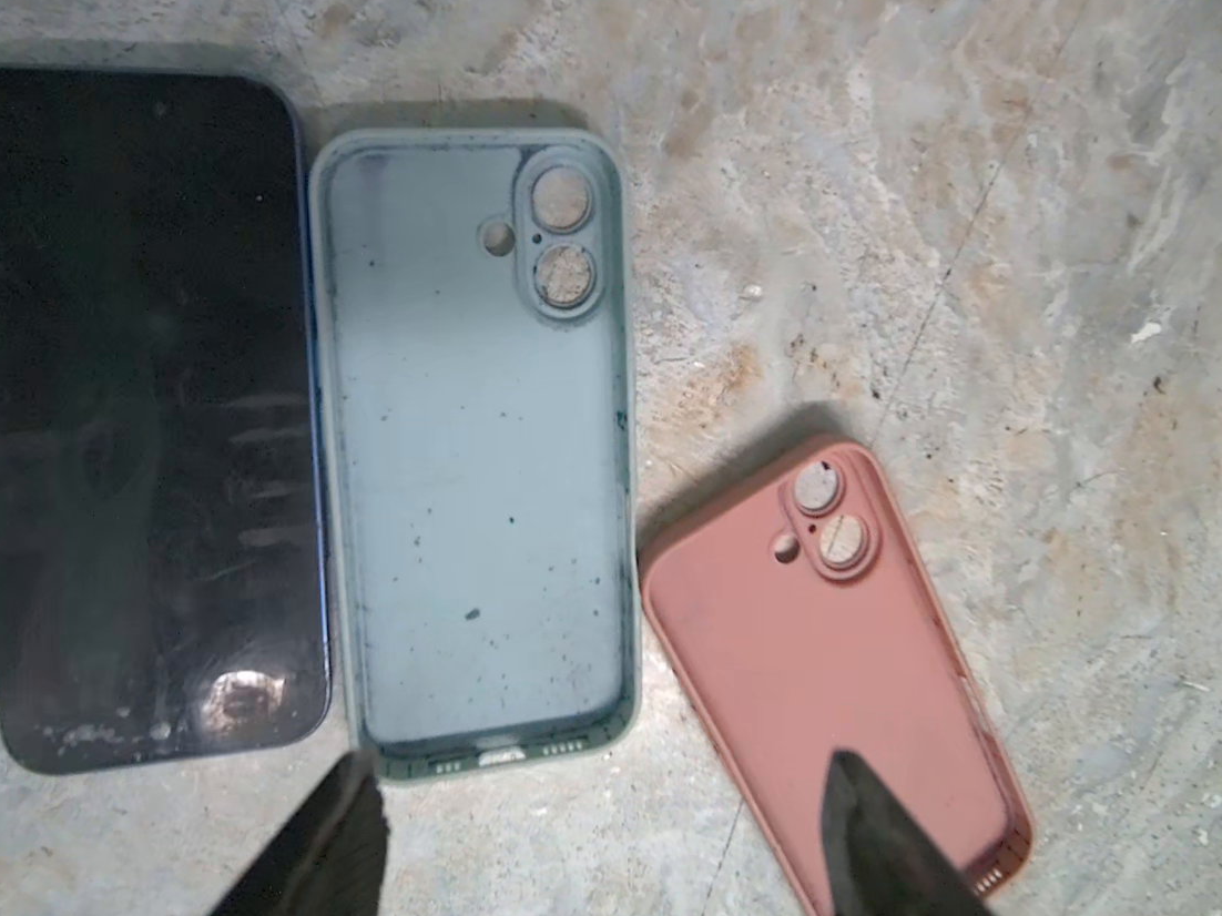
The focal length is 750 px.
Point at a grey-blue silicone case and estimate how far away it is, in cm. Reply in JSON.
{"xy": [472, 385], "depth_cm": 18.8}
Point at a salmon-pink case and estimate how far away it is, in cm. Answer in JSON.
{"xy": [813, 653], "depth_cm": 21.3}
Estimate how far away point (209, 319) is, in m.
0.17
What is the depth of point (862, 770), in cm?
8.7
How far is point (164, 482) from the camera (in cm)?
16.8
